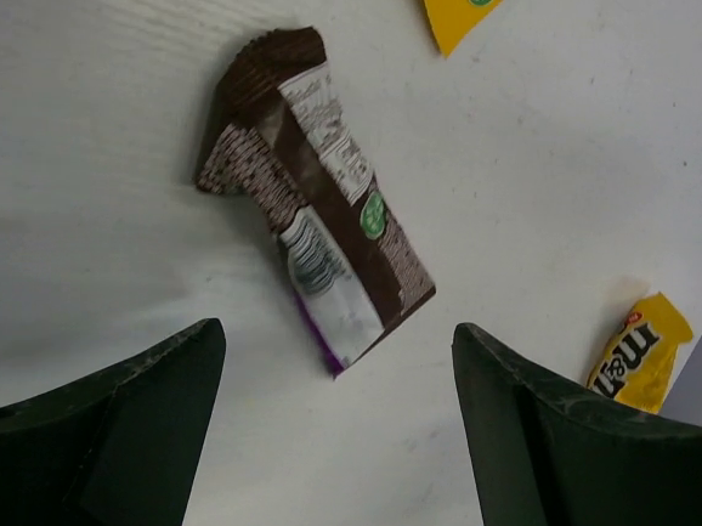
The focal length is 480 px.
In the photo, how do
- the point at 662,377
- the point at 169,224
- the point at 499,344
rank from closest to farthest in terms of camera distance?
1. the point at 499,344
2. the point at 169,224
3. the point at 662,377

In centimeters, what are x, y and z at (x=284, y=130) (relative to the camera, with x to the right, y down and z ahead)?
(-1.9, -3.8, 13.9)

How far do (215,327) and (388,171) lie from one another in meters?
0.092

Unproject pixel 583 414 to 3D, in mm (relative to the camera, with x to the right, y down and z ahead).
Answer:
(37, 24, 75)

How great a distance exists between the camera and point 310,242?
0.155 m

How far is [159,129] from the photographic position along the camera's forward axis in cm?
14.2

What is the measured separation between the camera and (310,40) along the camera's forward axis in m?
0.144

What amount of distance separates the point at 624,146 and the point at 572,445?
255 mm

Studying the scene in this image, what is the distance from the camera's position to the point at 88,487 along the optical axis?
0.075 metres

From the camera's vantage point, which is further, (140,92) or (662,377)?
(662,377)

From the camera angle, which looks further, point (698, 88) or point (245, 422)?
point (698, 88)

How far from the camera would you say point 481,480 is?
0.113 metres

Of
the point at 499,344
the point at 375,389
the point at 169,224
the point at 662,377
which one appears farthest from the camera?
the point at 662,377

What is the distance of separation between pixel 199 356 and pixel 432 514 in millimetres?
261

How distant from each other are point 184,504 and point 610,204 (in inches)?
10.85

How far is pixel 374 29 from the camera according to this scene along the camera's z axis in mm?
165

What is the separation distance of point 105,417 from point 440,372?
8.08 inches

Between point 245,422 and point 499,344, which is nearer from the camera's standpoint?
point 499,344

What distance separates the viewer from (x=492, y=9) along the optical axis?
7.12 inches

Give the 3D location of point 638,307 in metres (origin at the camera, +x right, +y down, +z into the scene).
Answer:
(0.207, 0.033, 0.340)

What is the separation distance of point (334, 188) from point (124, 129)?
6.4 cm

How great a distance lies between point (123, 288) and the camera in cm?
15.4

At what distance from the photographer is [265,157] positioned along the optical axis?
13.9 cm
